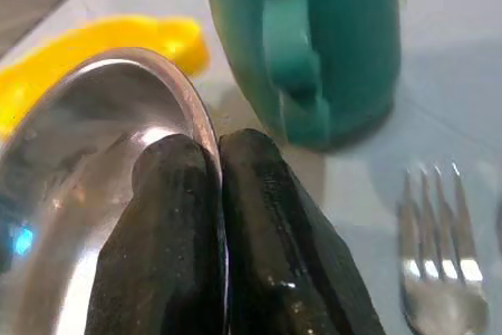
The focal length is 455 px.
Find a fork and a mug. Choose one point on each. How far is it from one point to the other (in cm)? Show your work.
Fork: pixel (444, 283), depth ≈ 13.8 cm
Mug: pixel (316, 14), depth ≈ 14.6 cm
Offset in the image plane ≈ 9.2 cm
Depth offset = 14.6 - 13.8 = 0.8 cm
Total distance = sqrt(offset in the image plane^2 + depth offset^2) = sqrt(9.2^2 + 0.8^2) = 9.2 cm
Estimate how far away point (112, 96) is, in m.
0.17
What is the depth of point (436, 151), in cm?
18.4
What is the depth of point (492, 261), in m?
0.14
